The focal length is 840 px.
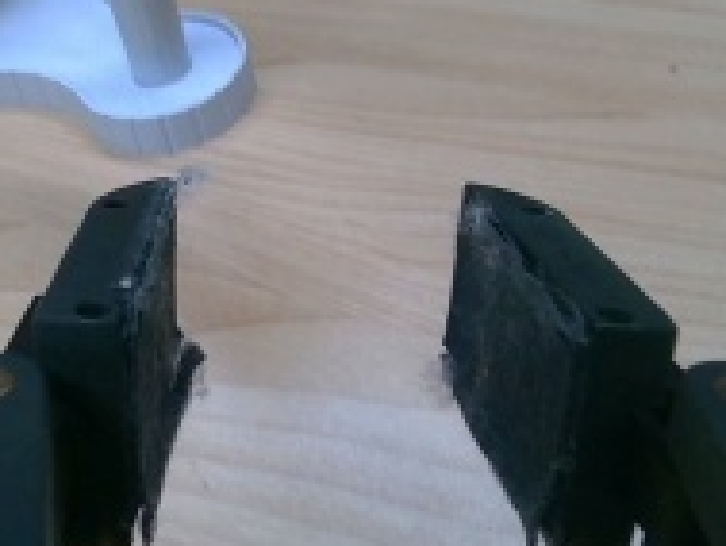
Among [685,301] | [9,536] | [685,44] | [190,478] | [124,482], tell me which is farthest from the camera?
[685,44]

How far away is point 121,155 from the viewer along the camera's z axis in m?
0.26

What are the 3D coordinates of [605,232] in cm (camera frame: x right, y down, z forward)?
(6.2, -1.1, 22.6)

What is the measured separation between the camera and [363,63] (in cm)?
28.1

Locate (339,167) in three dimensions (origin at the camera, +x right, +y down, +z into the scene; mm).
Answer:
(-8, -32, 249)

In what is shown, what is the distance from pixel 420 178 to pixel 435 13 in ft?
0.27

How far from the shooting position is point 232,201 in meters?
0.24

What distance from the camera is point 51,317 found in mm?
73

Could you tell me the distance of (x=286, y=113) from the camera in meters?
0.27

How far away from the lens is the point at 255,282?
223mm

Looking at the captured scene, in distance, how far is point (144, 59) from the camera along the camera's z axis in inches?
9.97

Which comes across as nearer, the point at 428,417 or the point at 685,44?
the point at 428,417

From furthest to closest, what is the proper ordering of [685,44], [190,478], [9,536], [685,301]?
[685,44], [685,301], [190,478], [9,536]

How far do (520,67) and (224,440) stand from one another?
0.15 meters

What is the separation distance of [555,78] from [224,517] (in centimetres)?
16.8

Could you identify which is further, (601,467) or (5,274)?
(5,274)

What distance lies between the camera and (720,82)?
0.853 feet

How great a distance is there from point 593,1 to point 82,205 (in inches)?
7.25

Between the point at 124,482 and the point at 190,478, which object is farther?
the point at 190,478

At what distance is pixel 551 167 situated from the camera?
243 millimetres

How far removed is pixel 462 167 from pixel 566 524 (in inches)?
6.77

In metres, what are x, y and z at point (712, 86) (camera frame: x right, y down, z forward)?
(0.102, -0.056, 0.260)

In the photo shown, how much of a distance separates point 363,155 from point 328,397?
8.3 centimetres
